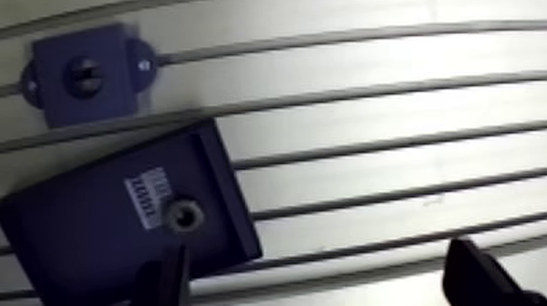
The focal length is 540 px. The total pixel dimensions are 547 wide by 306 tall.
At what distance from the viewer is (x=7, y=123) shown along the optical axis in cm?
42.9

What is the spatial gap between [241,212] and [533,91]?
12.04 inches

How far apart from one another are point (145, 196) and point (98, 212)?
0.152 ft

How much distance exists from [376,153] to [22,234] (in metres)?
0.33

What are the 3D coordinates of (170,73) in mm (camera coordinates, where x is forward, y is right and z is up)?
(436, -85, 67)

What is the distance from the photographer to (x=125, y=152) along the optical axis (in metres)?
0.44

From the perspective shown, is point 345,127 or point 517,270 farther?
point 517,270

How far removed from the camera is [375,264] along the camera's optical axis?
1.669ft

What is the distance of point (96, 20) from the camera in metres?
0.42

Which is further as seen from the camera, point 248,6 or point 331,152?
point 331,152

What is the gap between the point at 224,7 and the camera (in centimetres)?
42.6

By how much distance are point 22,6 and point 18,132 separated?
11.2 cm

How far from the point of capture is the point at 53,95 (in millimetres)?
403

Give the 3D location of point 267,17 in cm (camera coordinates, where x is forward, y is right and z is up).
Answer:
(43.2, -0.4, 11.2)

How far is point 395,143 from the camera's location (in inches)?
18.95

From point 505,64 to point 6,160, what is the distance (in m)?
0.47

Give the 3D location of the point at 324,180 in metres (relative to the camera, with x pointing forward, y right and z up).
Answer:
(0.477, 0.046, -0.024)

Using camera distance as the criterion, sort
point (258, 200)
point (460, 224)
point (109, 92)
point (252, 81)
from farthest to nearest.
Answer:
point (460, 224) → point (258, 200) → point (252, 81) → point (109, 92)

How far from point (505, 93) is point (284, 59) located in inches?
8.49

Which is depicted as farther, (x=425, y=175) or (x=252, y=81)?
(x=425, y=175)

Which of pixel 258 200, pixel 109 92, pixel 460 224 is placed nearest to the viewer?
pixel 109 92

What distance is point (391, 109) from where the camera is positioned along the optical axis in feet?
1.53

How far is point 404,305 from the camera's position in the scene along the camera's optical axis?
515 mm
